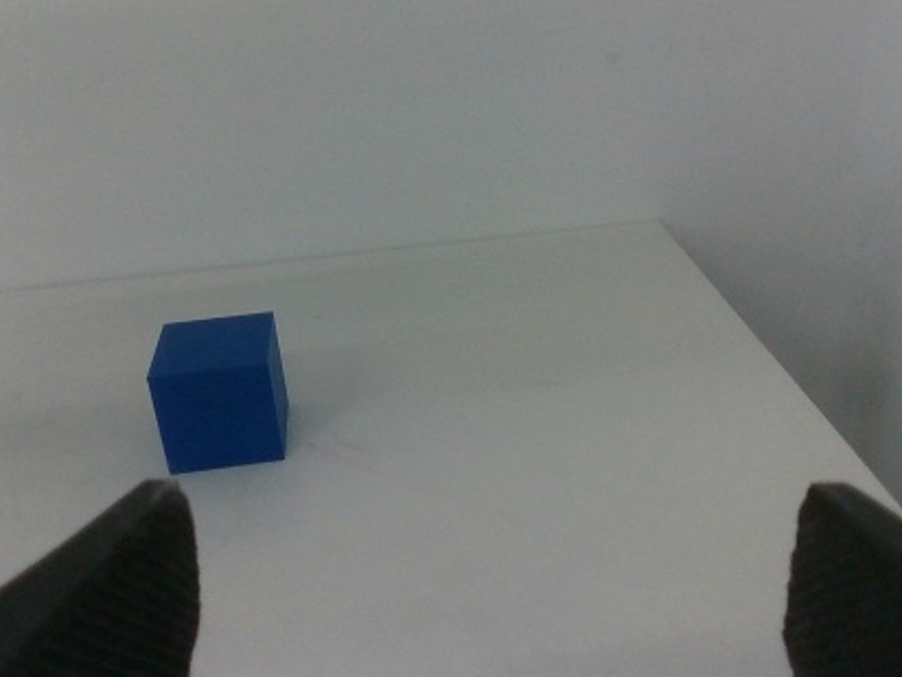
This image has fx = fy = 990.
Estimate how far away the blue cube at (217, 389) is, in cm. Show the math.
Real size ≈ 6.8 cm
Edges: (208, 320), (227, 466)
Size in pixels = √((227 - 208)² + (466 - 320)²) = 147 px
Depth = focal length × real size / size in pixels = 990 × 6.8 / 147 = 45.8 cm
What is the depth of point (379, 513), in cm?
41.2
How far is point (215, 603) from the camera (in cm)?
37.0
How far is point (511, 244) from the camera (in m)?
0.67
